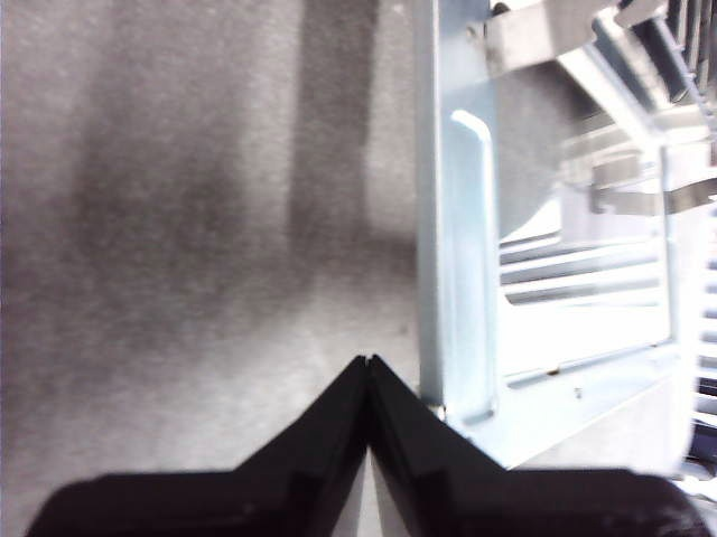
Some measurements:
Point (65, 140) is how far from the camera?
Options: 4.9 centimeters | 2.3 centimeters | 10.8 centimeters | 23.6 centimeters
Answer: 10.8 centimeters
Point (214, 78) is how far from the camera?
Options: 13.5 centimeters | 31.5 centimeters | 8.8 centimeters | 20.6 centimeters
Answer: 13.5 centimeters
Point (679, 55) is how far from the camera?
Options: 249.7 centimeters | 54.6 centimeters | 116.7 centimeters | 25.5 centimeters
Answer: 25.5 centimeters
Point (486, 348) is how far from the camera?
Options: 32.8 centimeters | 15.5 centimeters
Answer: 15.5 centimeters
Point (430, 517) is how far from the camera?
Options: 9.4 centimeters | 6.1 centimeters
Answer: 6.1 centimeters
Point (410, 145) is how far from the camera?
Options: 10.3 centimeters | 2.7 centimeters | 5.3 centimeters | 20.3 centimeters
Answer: 20.3 centimeters
